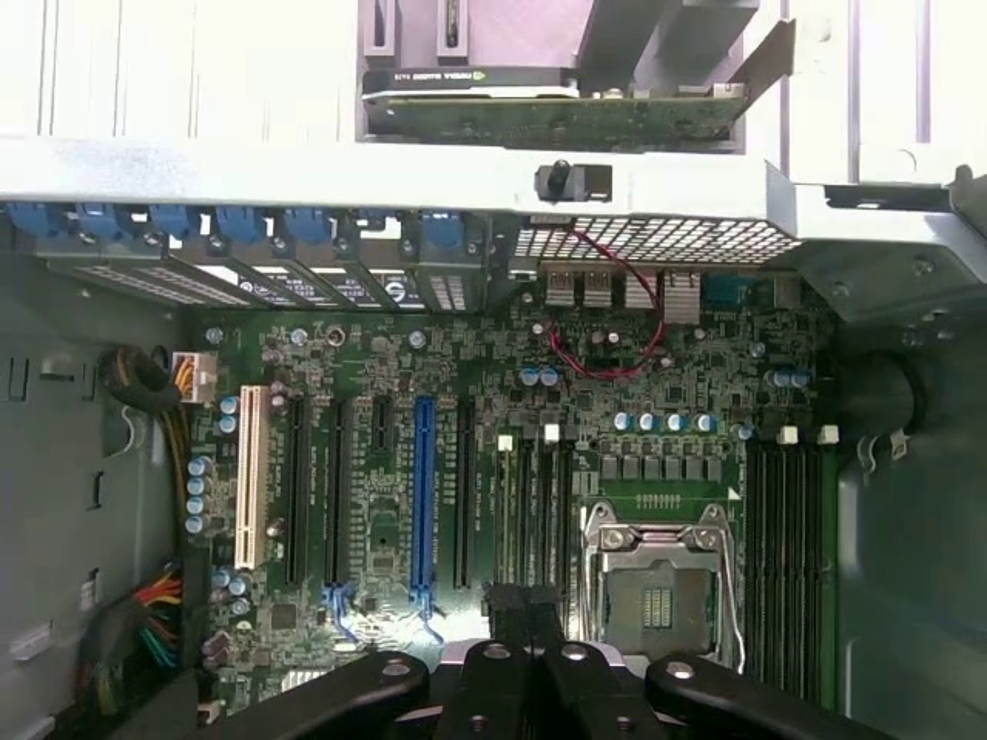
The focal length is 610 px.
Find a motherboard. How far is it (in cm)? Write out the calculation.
Pixel: (392, 466)
Edges: (189, 512), (771, 495)
Size in the image = √((771 - 189)² + (512 - 495)²) = 582 px
Real size ≈ 28.5 cm
Distance from the camera = focal length · real size / size in the image = 610 · 28.5 / 582 = 29.9 cm
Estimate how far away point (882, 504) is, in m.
0.278
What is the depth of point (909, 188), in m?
0.174
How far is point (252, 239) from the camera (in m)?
0.188
